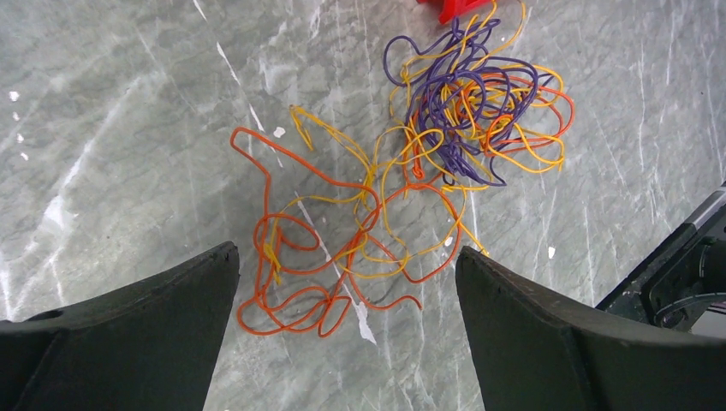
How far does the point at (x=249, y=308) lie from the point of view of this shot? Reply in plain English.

The point at (x=249, y=308) has a depth from the camera of 8.6 inches.

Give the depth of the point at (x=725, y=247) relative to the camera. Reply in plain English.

The camera sees the point at (x=725, y=247) at a depth of 14.5 inches.

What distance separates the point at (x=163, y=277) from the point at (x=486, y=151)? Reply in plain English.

Straight-line distance, the point at (x=163, y=277) to the point at (x=486, y=151): 9.0 inches.

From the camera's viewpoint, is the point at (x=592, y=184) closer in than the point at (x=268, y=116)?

No.

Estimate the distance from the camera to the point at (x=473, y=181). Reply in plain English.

The z-distance from the camera to the point at (x=473, y=181) is 11.2 inches.

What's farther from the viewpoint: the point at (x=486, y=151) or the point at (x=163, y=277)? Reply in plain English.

Of the point at (x=486, y=151) and the point at (x=163, y=277), the one sitting further away is the point at (x=486, y=151).

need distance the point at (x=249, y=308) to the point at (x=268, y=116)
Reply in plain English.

The Euclidean distance from the point at (x=249, y=308) to the point at (x=268, y=116) measures 4.6 inches.

